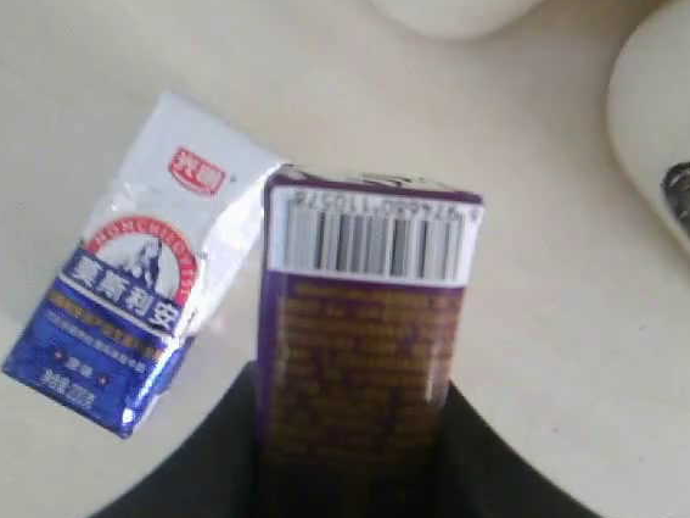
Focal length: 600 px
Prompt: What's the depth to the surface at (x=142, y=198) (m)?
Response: 0.187

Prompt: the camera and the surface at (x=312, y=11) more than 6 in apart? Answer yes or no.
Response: yes

